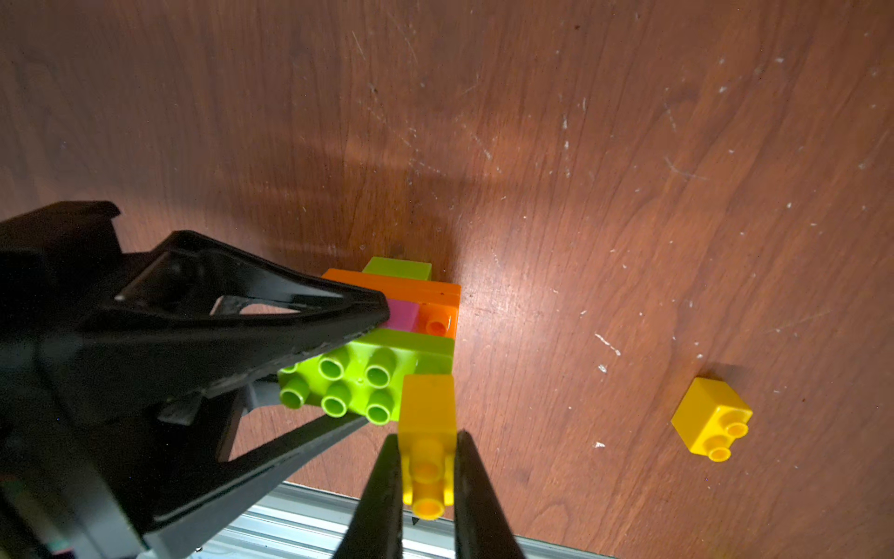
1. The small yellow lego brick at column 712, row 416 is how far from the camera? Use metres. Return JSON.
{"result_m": 0.153}
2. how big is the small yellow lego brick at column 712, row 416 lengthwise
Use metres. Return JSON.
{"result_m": 0.036}
